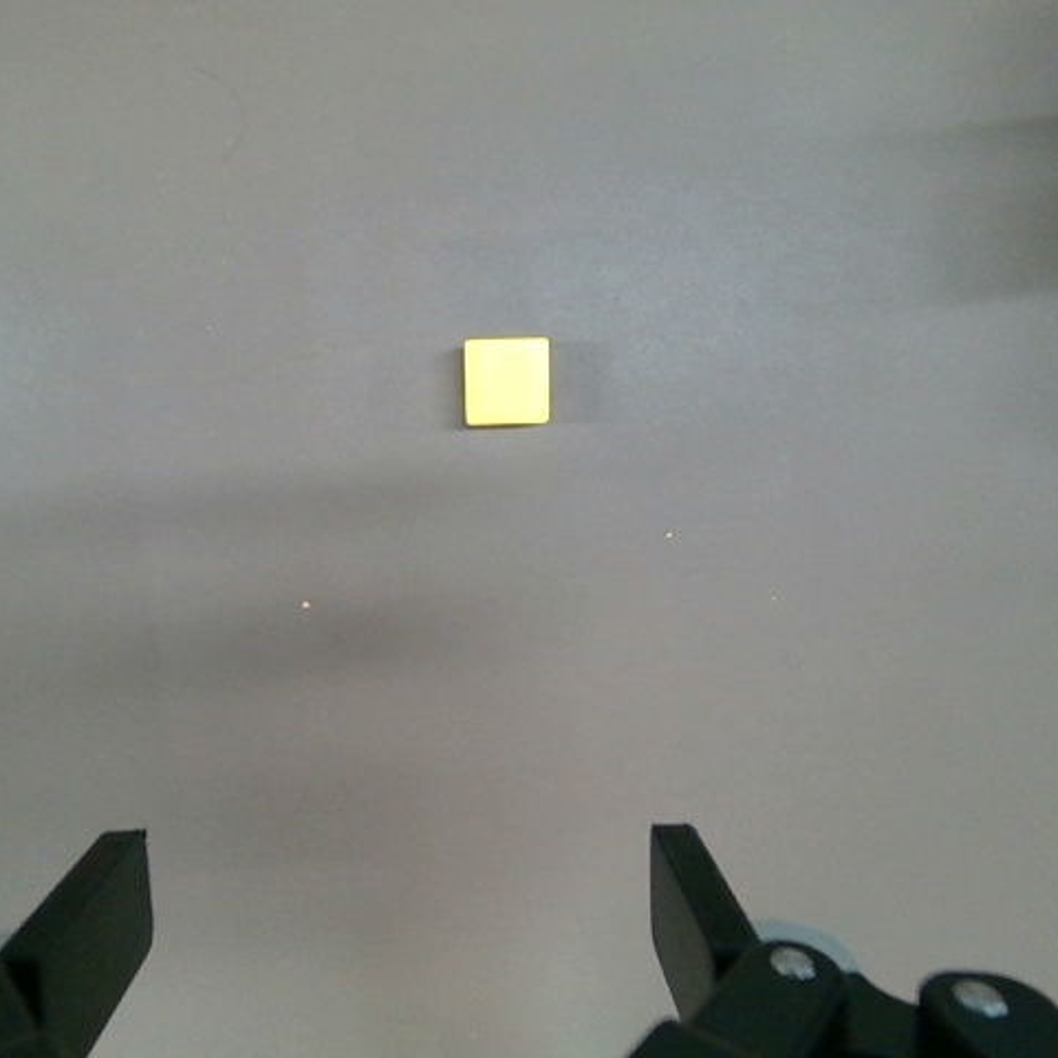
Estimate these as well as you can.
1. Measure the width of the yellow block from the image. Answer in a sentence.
I'd estimate 4.8 cm.
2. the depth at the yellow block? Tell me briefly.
Around 49.8 cm.
